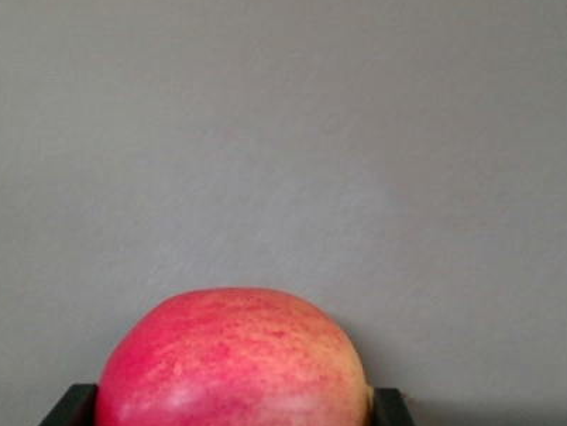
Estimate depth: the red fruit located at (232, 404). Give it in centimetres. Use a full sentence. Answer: From the lens, the red fruit located at (232, 404) is about 12.5 cm away.
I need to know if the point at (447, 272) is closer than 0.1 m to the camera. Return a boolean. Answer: False
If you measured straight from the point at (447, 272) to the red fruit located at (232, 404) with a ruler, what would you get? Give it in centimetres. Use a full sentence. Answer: Going straight from the point at (447, 272) to the red fruit located at (232, 404) covers 10.2 cm.
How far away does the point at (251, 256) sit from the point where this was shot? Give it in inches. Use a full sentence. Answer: The z-distance from the camera to the point at (251, 256) is 8.2 in.
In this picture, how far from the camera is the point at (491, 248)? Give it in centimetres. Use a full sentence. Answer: The distance from the camera to the point at (491, 248) is 19.6 cm.
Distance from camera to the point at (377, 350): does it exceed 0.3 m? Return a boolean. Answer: False
